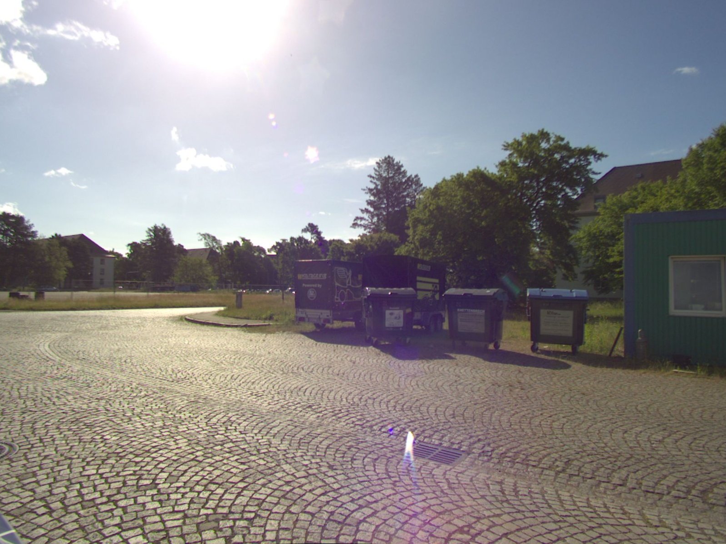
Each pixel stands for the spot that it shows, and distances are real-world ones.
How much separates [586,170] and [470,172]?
7758 mm

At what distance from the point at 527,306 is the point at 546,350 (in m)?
1.08

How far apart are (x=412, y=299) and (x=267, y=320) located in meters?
9.09

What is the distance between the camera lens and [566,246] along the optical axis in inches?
1395

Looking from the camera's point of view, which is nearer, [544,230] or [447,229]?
[447,229]

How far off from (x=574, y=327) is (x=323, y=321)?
23.0 feet

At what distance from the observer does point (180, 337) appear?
12.6m

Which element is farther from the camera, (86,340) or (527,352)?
(86,340)

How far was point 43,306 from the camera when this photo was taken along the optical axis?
95.3ft

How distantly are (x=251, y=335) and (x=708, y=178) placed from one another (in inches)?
1223

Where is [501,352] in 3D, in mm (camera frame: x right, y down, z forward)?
(3131, 1783, 10625)

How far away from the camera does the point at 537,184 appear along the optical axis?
32.4 metres

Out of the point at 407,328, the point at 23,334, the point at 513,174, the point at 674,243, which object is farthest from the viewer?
the point at 513,174

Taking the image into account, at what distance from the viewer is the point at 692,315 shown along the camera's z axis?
367 inches

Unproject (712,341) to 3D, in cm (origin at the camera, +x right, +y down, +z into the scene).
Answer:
(662, 128, 918)

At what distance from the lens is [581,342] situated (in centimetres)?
1047

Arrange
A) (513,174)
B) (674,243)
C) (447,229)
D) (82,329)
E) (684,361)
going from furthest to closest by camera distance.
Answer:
1. (513,174)
2. (447,229)
3. (82,329)
4. (674,243)
5. (684,361)

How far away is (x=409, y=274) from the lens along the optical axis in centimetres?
1343

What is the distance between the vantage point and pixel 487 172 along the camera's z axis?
33.5 metres

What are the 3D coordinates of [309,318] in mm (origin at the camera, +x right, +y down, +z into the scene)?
(-1783, 1481, 14884)

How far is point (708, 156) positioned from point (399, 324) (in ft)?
94.7

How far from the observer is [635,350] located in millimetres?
9765

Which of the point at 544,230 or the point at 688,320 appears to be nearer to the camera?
the point at 688,320
